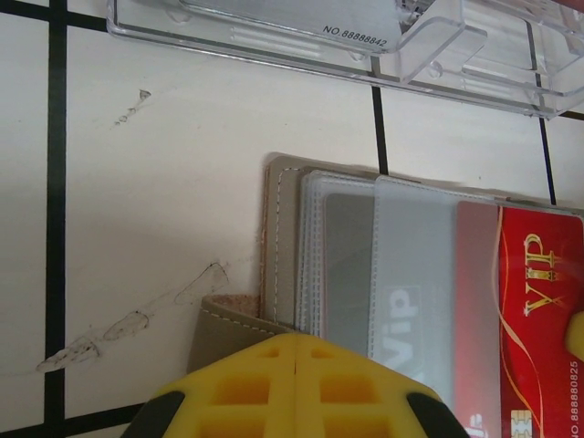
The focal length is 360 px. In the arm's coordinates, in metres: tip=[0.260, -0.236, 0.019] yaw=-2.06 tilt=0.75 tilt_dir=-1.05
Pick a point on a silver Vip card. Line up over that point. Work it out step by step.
Silver Vip card: at (412, 274)
Spot straight below the gripper: (277, 345)
Offset right in the picture ≈ 0.041 m
Offset up in the picture ≈ 0.021 m
Picture right, in the arm's axes = (cos(yaw), sin(yaw)) = (cos(-2.06), sin(-2.06)) = (-0.470, -0.883)
Picture up, in the arm's axes = (-sin(yaw), cos(yaw)) = (0.883, -0.470)
Move = offset right * picture right + offset up * picture up = 0.041 * (-0.470, -0.883) + 0.021 * (0.883, -0.470) = (-0.001, -0.046) m
New position = tip + move = (0.260, -0.236) + (-0.001, -0.046) = (0.259, -0.282) m
Length of the move = sqrt((-0.001)^2 + (-0.046)^2) = 0.046 m
Lined up before moving (within 0.02 m)? 0.046 >= 0.02, so no
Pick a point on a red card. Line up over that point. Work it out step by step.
Red card: at (538, 310)
Spot straight below the gripper: (277, 345)
Offset right in the picture ≈ 0.093 m
Offset up in the picture ≈ 0.008 m
Picture right, in the arm's axes = (cos(yaw), sin(yaw)) = (cos(-2.06), sin(-2.06)) = (-0.470, -0.883)
Picture up, in the arm's axes = (-sin(yaw), cos(yaw)) = (0.883, -0.470)
Move = offset right * picture right + offset up * picture up = 0.093 * (-0.470, -0.883) + 0.008 * (0.883, -0.470) = (-0.037, -0.086) m
New position = tip + move = (0.260, -0.236) + (-0.037, -0.086) = (0.223, -0.322) m
Length of the move = sqrt((-0.037)^2 + (-0.086)^2) = 0.094 m
Lined up before moving (within 0.02 m)? 0.094 >= 0.02, so no
